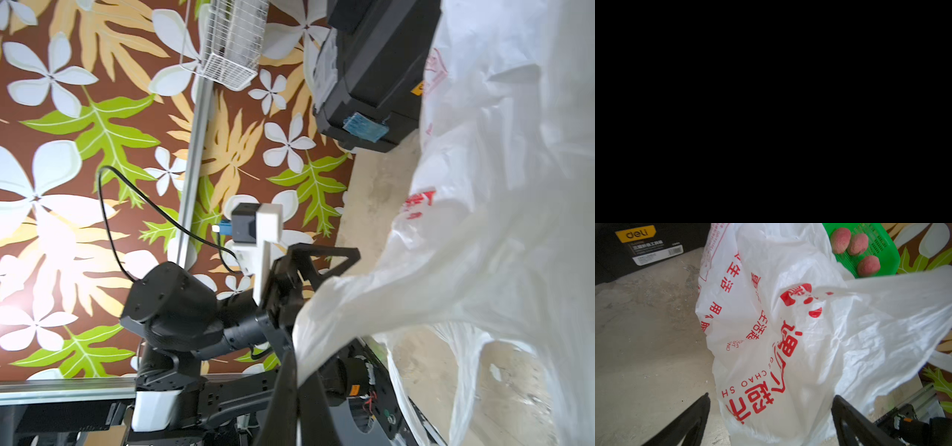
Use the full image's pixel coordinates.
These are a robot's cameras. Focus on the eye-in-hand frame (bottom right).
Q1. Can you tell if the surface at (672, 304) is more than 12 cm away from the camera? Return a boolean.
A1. true

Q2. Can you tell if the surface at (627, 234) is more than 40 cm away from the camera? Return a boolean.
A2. false

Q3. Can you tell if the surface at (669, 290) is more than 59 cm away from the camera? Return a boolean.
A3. false

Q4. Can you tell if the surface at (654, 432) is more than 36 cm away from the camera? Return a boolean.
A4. false

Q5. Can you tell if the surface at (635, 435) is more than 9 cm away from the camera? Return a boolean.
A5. true

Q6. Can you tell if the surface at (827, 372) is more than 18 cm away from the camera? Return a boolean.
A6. false

